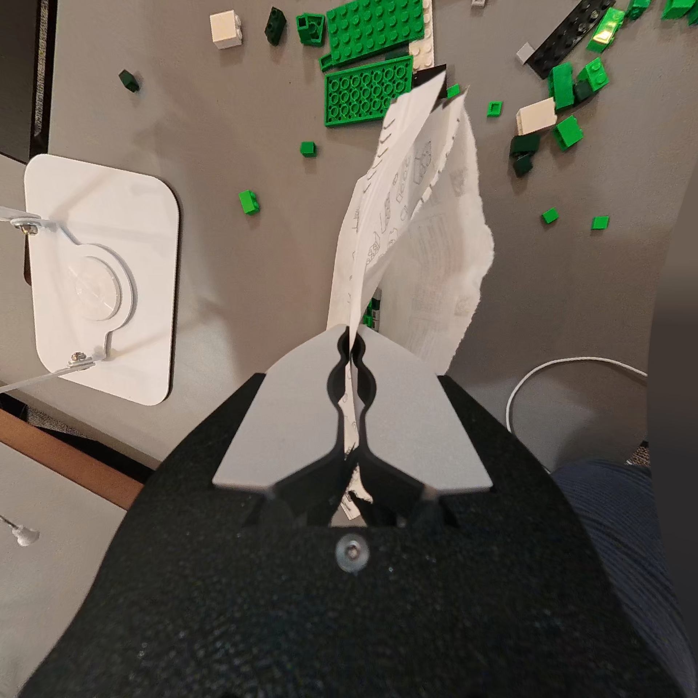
The image puts the spot at (111, 28) at a depth of 23.9 centimetres.
The image puts the spot at (76, 580) at a depth of 34.5 centimetres.
The image puts the spot at (404, 517) at a depth of 7.2 centimetres.
The image puts the spot at (207, 281) at a depth of 27.6 centimetres.
The image puts the spot at (387, 84) at a depth of 20.1 centimetres.
